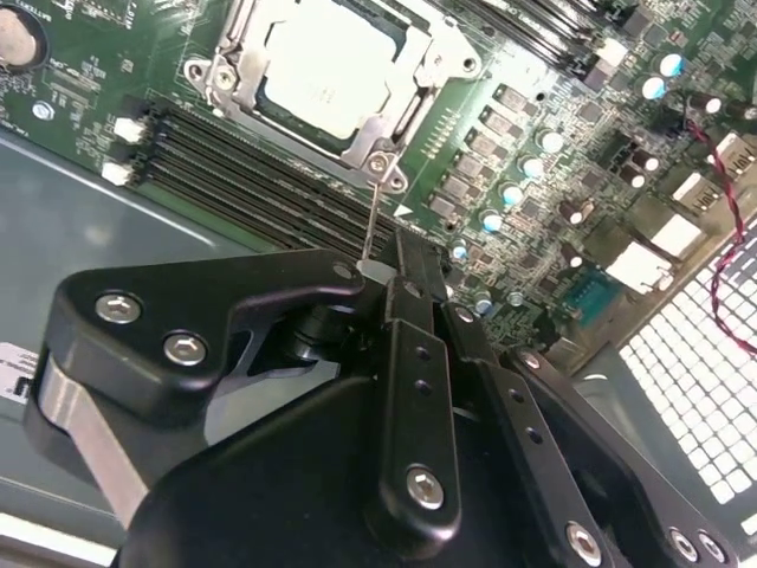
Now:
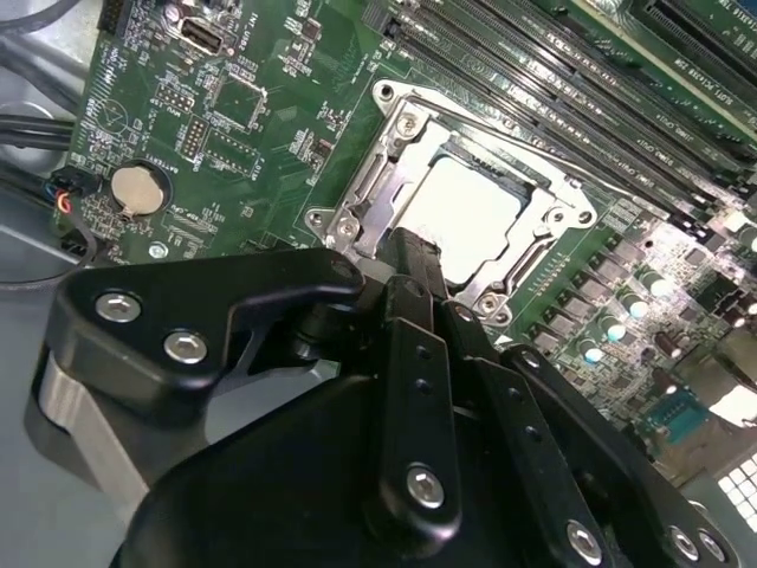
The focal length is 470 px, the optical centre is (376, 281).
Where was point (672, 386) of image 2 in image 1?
[577, 258]
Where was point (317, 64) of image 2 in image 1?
out of view
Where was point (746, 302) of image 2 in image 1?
[642, 157]
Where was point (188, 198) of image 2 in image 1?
[66, 50]
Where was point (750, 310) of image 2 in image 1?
[647, 166]
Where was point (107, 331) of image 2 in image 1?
on the gripper
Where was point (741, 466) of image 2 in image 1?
[640, 332]
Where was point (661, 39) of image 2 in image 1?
out of view
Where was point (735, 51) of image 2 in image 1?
out of view
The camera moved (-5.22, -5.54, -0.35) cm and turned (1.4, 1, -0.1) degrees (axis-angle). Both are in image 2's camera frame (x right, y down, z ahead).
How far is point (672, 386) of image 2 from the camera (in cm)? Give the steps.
In image 1: (577, 258)
Lens distortion: small
Corrected for the turn = (577, 258) rotated by (-1.4, -1, 0.1) degrees = (567, 270)
Disparity in y = 270 − 386 = -116 px
Pixels from centre = 270 − 281 = -11 px
Depth = (focal length × move down − pixels from centre × move ahead) / disparity = (470 × (-5.54) − (-11) × (-0.35)) / (-116) = (-2603.8 − 3.85) / (-116) = -2607.65 / (-116) = 22.5 cm
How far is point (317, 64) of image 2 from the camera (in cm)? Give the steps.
In image 1: out of view, so can't triangulate
Depth ≈ 16.7 cm
